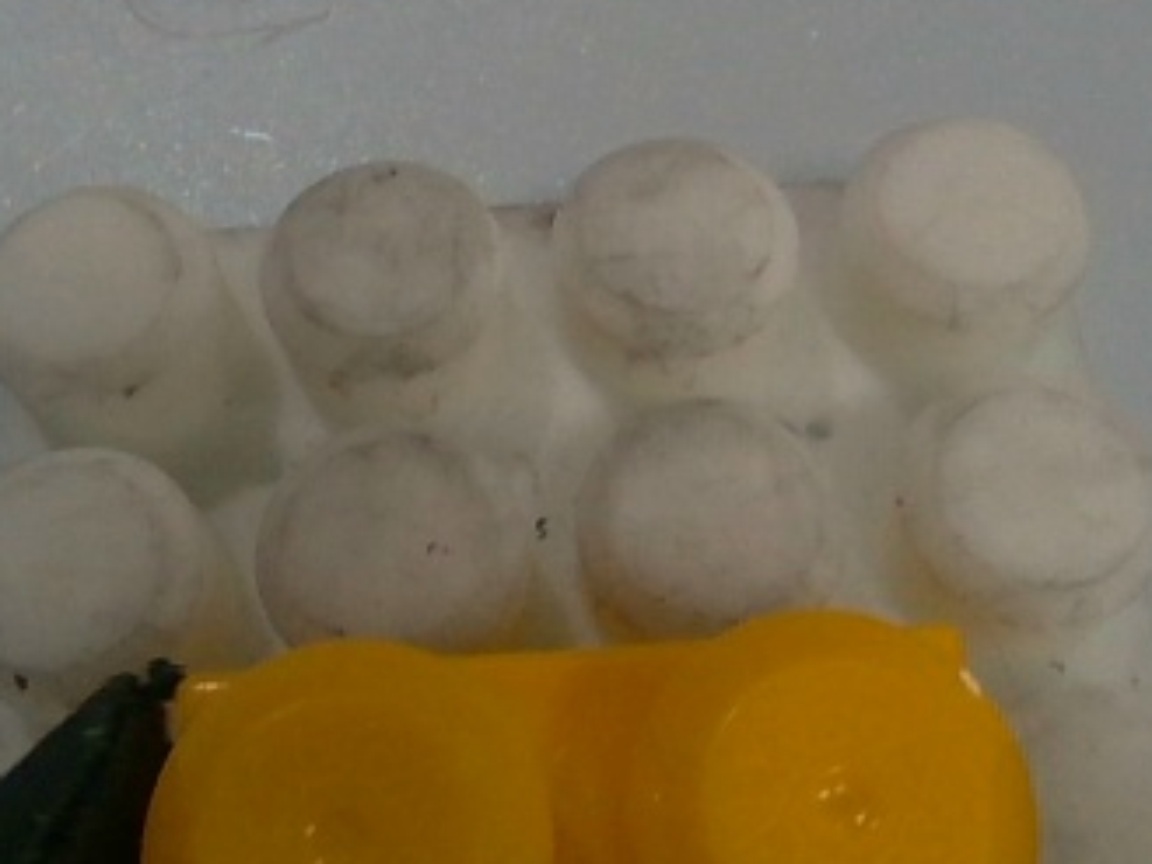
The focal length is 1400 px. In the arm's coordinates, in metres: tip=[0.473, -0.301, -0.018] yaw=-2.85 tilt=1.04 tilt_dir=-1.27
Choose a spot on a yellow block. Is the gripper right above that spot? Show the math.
Yellow block: pixel (597, 844)
Spot straight below the gripper: (647, 653)
Offset right in the picture: about -0.004 m
Offset up in the picture: about -0.014 m
Picture right, in the arm's axes = (cos(yaw), sin(yaw)) = (cos(-2.85), sin(-2.85)) = (-0.958, -0.287)
Picture up, in the arm's axes = (-sin(yaw), cos(yaw)) = (0.287, -0.958)
Move = offset right * picture right + offset up * picture up = -0.004 * (-0.958, -0.287) + (-0.014) * (0.287, -0.958) = (0.000, 0.015) m
Target = tip + move = (0.473, -0.301) + (0.000, 0.015) = (0.473, -0.286) m
Length of the move = sqrt(0.000^2 + 0.015^2) = 0.015 m
Lined up (within 0.02 m)? 0.015 < 0.02, so yes
